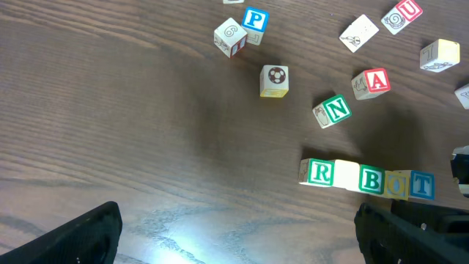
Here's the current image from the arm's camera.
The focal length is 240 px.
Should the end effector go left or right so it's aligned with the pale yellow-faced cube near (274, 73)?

The pale yellow-faced cube near (274, 73)? right.

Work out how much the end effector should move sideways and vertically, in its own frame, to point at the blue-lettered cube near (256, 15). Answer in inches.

You'd move 1.0 in to the right and 2.9 in up.

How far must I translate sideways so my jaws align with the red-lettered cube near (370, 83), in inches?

6.5 in to the right, roughly.

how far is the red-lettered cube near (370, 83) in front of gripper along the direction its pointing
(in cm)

21.9 cm from the fingertips.

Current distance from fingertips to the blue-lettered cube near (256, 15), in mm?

271 mm away.

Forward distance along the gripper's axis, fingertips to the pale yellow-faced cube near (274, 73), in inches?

It's 8.4 in.

